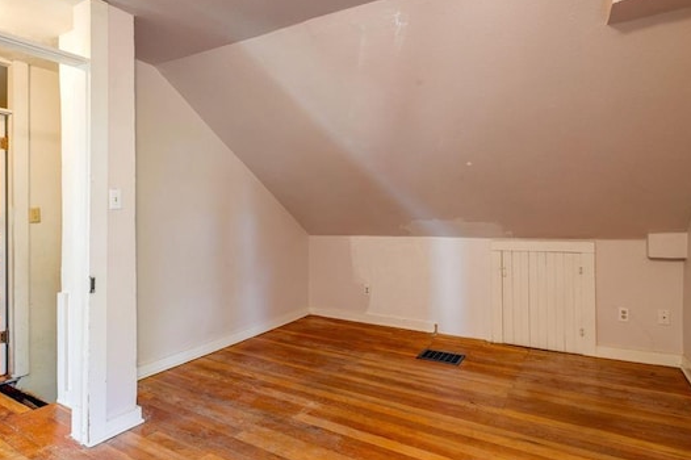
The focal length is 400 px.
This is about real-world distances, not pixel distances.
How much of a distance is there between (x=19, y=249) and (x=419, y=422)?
2984 mm

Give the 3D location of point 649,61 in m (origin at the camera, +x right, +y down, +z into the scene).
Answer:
(1.51, -0.84, 2.06)

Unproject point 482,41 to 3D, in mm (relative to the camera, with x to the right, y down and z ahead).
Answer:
(734, -1014, 2178)

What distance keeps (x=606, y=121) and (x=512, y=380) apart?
1.79 meters

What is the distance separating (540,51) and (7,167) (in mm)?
3609

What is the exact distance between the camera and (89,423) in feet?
6.63

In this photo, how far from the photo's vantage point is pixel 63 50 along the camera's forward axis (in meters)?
1.99

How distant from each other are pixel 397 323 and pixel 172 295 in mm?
2205

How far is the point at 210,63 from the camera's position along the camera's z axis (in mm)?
2783

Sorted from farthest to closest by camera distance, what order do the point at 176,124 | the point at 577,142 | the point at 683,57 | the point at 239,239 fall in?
the point at 239,239
the point at 176,124
the point at 577,142
the point at 683,57

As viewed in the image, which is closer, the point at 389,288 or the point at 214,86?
the point at 214,86

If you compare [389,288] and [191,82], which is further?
[389,288]

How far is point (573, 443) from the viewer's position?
83.4 inches

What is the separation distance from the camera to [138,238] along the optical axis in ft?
9.21

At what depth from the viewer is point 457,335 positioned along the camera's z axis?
3869 mm

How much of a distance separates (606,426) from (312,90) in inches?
104

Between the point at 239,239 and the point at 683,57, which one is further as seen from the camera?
the point at 239,239

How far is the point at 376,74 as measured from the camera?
2.50 meters

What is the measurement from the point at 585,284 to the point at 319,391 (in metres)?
2.32

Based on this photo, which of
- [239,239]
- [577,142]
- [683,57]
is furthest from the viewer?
[239,239]

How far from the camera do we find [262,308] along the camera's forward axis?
3.97 m

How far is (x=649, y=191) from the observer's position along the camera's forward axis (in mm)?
2803

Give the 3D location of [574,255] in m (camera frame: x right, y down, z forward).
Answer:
(1.88, 0.21, 3.42)
